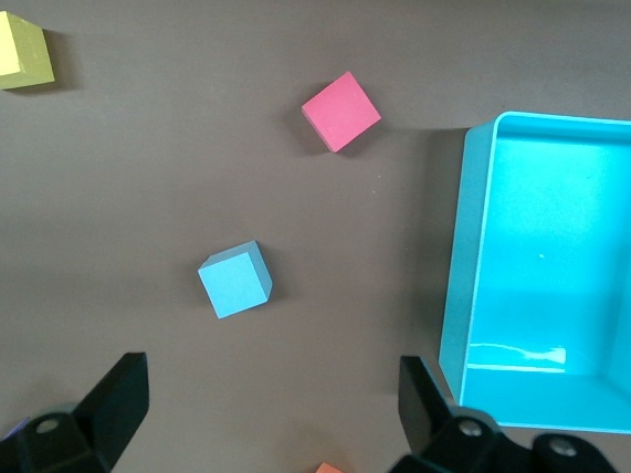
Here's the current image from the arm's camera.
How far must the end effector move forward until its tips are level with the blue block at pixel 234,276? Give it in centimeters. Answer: Roughly 29.1 centimeters ahead of the tips.
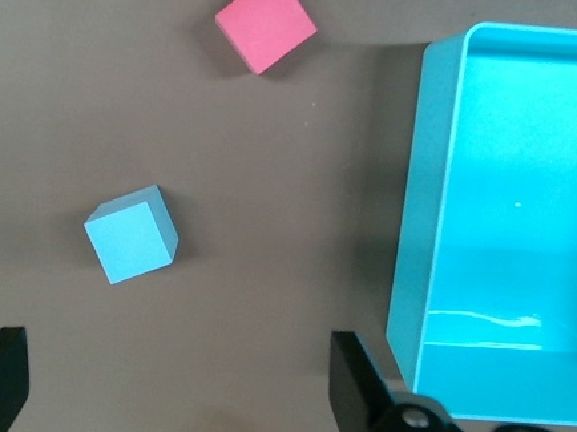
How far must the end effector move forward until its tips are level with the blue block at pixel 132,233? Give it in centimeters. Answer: Roughly 27.1 centimeters ahead of the tips.
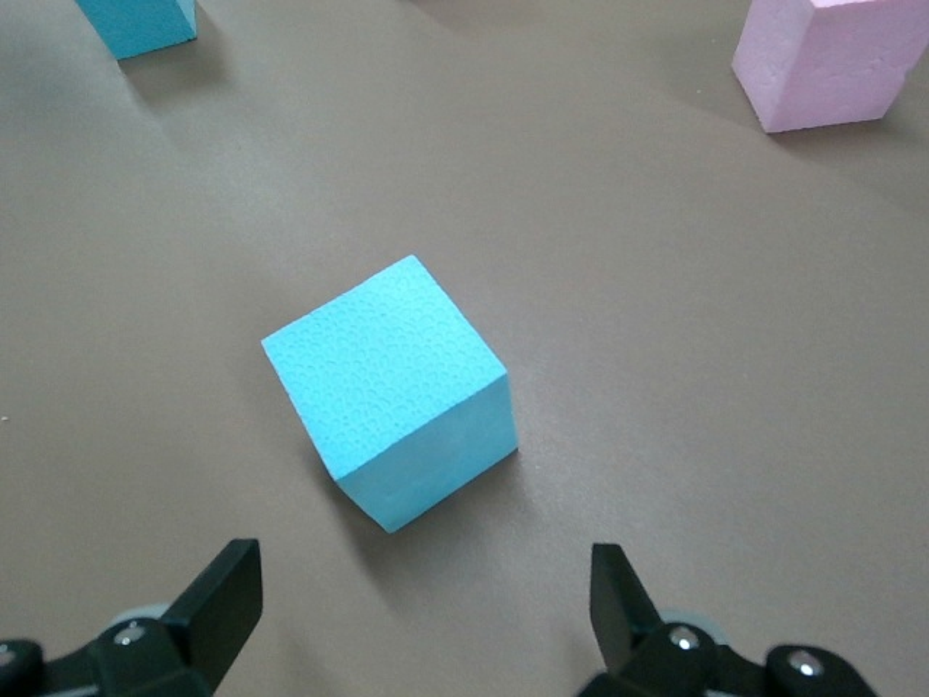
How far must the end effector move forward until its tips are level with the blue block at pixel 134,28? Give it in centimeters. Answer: Roughly 25.4 centimeters ahead of the tips.
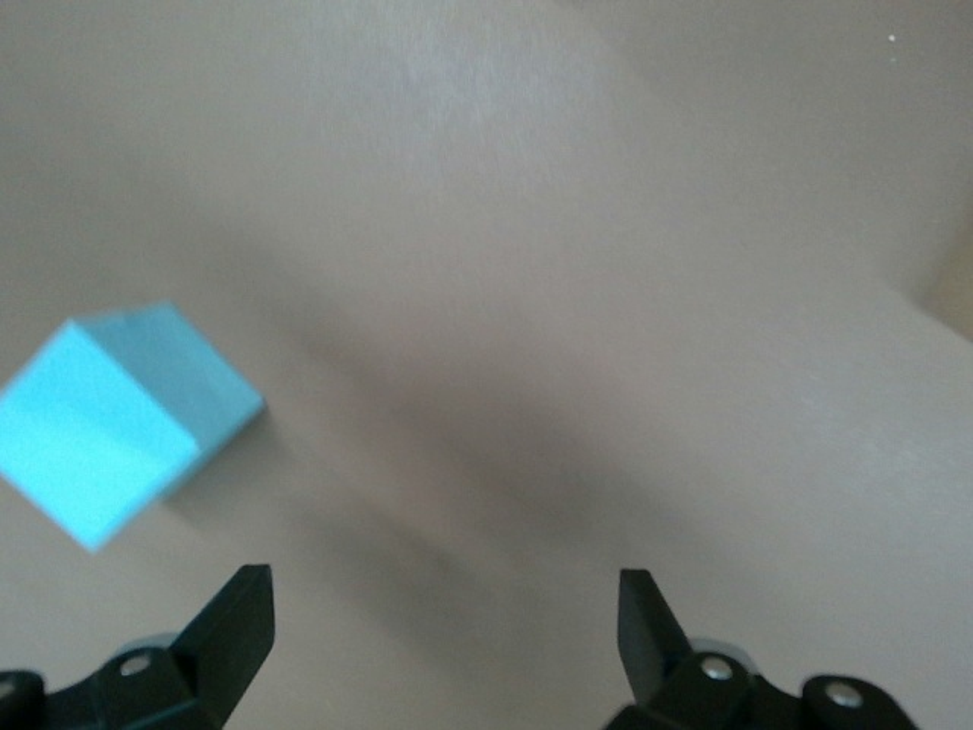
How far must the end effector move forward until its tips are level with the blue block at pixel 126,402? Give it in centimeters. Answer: Roughly 4.0 centimeters ahead of the tips.
